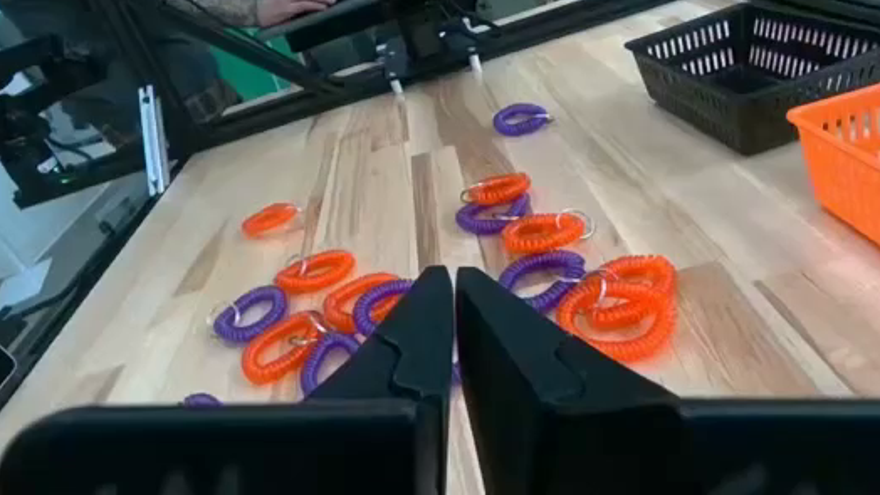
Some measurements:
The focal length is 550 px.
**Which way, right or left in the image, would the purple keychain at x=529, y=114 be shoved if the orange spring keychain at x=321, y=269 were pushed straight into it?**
Right

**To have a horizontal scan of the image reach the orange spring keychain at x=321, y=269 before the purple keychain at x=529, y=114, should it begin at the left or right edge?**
Left

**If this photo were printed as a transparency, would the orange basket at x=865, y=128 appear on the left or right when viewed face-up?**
Right

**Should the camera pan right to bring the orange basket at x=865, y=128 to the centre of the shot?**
Yes

